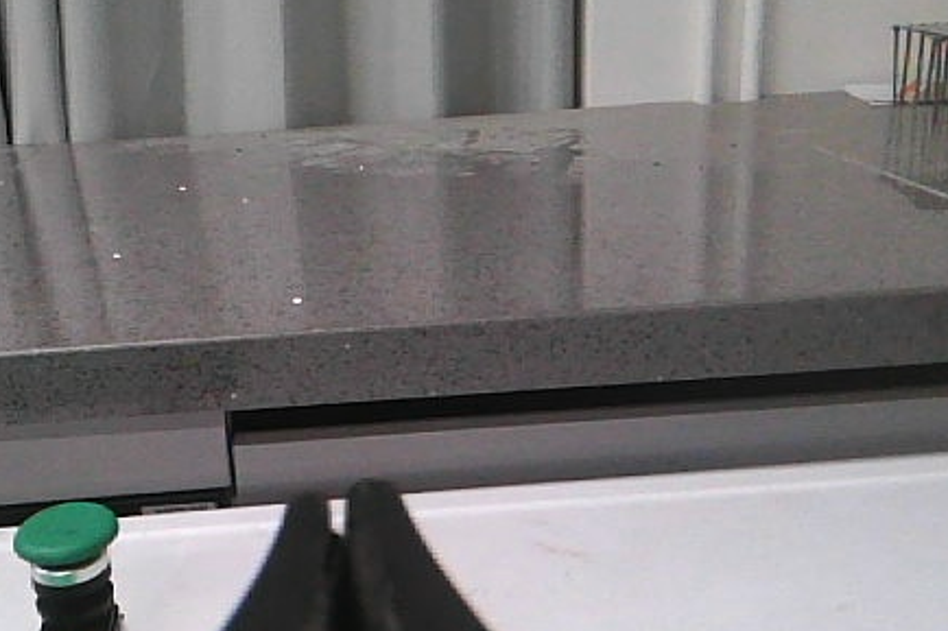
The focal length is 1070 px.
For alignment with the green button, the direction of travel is left.
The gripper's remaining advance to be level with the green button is 9.6 in.
